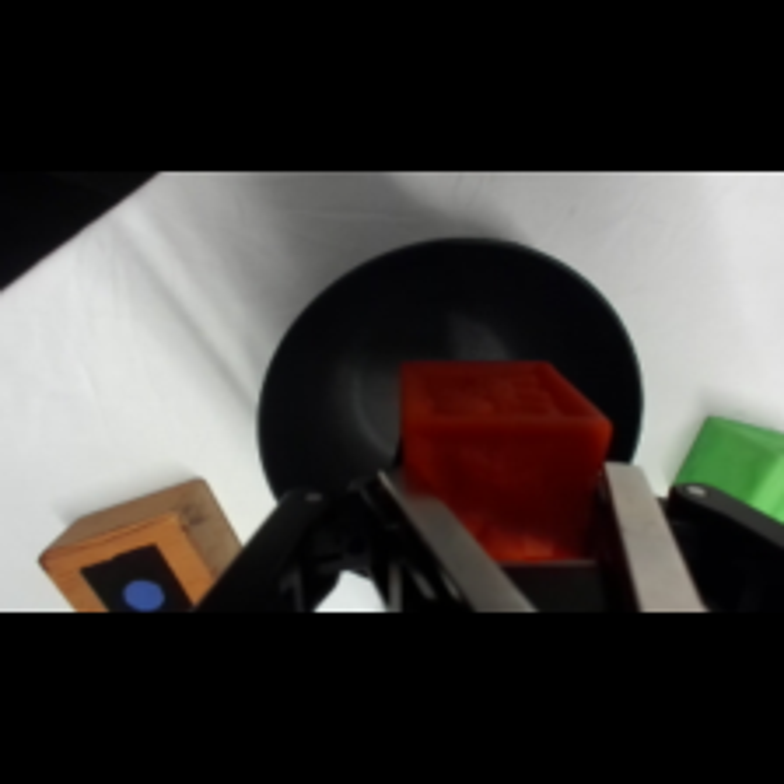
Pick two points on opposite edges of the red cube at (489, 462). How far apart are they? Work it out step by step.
Actual size ≈ 5.0 cm
Opposite edges: (404, 462), (600, 462)
Size in the image = 600 - 404 = 196 px
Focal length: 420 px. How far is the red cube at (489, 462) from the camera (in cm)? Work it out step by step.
Depth = focal length × actual size / size in the image = 420 × 5.0 / 196 = 10.7 cm
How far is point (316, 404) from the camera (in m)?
0.22
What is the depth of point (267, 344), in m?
0.23
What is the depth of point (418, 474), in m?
0.11
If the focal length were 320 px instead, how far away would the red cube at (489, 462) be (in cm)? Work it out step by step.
Depth = focal length × actual size / size in the image = 320 × 5.0 / 196 = 8.2 cm
